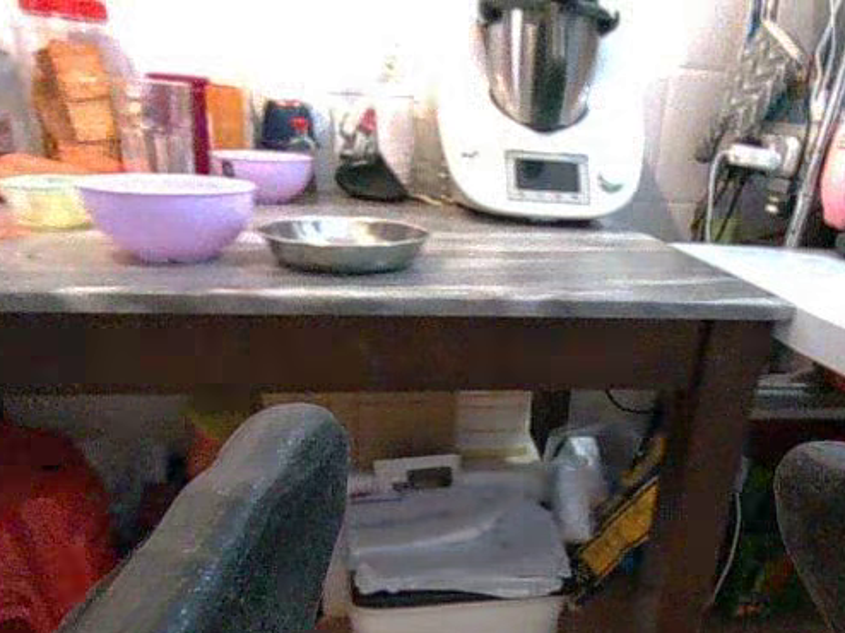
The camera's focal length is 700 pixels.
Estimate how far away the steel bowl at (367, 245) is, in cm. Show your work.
True span ≈ 12.9 cm
Edge pixels: (271, 245), (421, 245)
Apparent span = 421 − 271 = 150 px
Distance = focal length × true span / apparent span = 700 × 12.9 / 150 = 60.2 cm
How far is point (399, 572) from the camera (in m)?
0.969
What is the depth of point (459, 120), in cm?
95.0
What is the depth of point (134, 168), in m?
0.778
